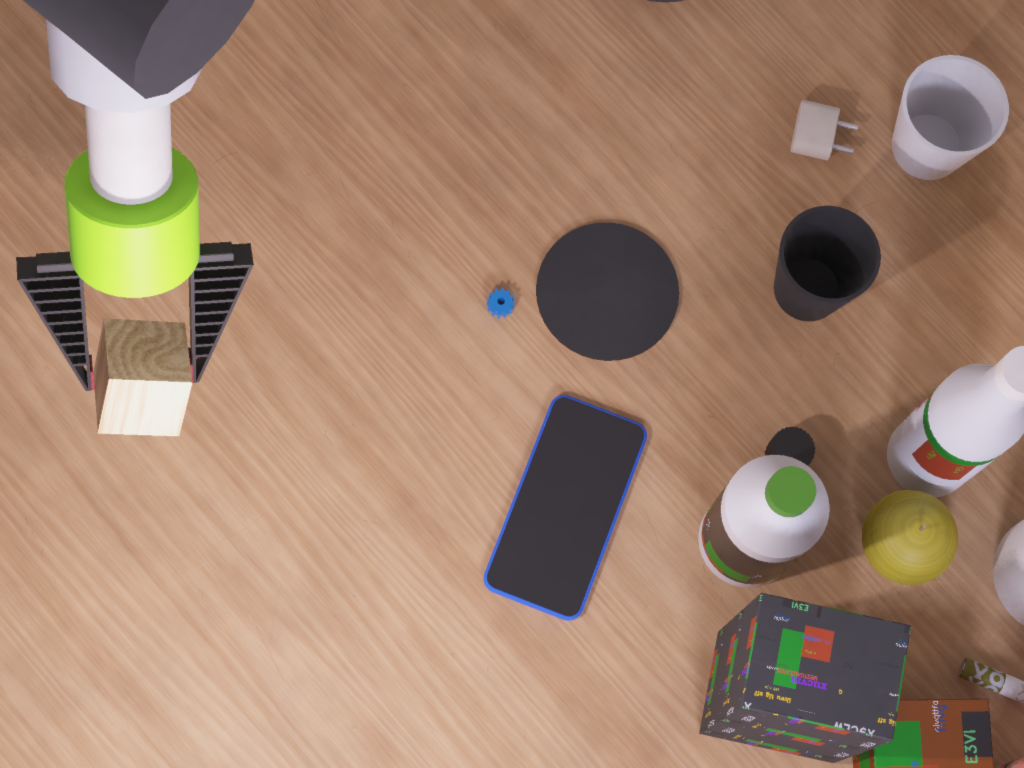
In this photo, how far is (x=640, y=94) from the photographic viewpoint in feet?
4.964

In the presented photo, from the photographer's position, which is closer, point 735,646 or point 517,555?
point 735,646

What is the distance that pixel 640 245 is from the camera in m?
1.478

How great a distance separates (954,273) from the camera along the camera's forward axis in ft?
4.893

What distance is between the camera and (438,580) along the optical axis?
141.1cm

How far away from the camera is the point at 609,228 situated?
4.856 ft

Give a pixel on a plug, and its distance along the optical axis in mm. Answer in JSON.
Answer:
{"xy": [818, 130], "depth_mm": 1496}

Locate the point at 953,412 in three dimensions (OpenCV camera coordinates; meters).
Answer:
(0.280, 0.018, 1.304)

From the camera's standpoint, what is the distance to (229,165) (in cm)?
148.0

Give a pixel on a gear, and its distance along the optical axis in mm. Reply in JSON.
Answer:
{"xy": [498, 307], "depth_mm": 1453}

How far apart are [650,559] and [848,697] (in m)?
0.226

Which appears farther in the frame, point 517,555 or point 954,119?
point 954,119

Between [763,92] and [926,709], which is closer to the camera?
[926,709]

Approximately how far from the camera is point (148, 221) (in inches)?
41.86

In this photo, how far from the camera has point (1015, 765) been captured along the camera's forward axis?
1.339 metres

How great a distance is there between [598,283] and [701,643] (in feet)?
0.872

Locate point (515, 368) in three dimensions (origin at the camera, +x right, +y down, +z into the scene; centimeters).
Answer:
(0.2, -1.1, 145.3)

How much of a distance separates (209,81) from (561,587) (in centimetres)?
44.9

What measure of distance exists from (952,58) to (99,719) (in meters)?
0.746
